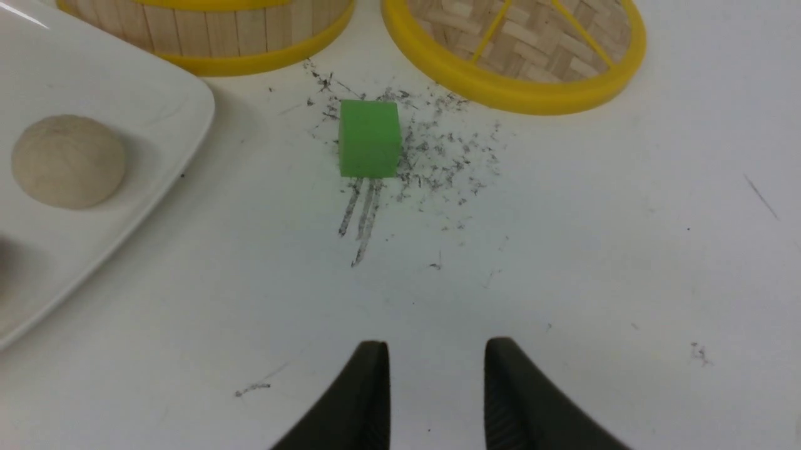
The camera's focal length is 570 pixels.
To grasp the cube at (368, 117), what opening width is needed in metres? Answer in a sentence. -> A grasp on the cube at (368, 117) requires a jaw opening of about 0.037 meters.
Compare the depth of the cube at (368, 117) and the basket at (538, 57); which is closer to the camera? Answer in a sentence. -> In this photo, of the cube at (368, 117) and the basket at (538, 57), the one closer to the camera is the cube.
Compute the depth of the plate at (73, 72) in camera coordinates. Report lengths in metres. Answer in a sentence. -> The scene depth at the plate at (73, 72) is 0.357 meters.
